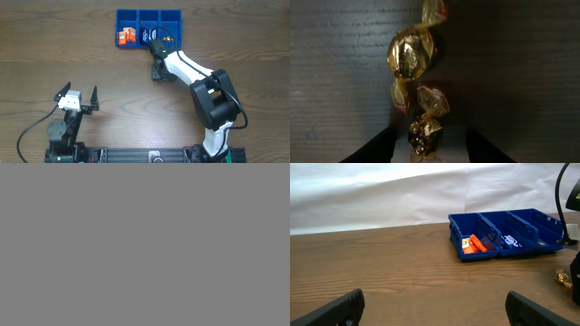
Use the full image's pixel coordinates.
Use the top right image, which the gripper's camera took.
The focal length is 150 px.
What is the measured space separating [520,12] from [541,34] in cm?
1.7

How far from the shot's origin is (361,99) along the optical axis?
0.292 ft

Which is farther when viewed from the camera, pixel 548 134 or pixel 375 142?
pixel 548 134

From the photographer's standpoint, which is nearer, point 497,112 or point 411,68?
point 411,68

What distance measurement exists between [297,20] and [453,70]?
3.25 inches

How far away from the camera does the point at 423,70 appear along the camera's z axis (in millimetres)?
68

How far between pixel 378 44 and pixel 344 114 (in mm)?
50

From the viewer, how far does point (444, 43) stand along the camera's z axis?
7.8 cm

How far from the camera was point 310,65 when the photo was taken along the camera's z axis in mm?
81

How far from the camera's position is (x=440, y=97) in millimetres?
76

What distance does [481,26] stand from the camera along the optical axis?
7.5cm

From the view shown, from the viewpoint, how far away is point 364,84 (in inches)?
3.37

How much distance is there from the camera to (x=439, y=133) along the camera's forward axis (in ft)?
0.266

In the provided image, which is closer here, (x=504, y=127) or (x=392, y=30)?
(x=392, y=30)

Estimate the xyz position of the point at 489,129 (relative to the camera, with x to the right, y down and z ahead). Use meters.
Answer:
(0.036, 0.031, 0.097)

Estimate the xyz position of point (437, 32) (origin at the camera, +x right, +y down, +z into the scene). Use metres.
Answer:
(0.002, -0.026, 0.076)

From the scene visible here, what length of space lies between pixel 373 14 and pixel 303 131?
8.9cm
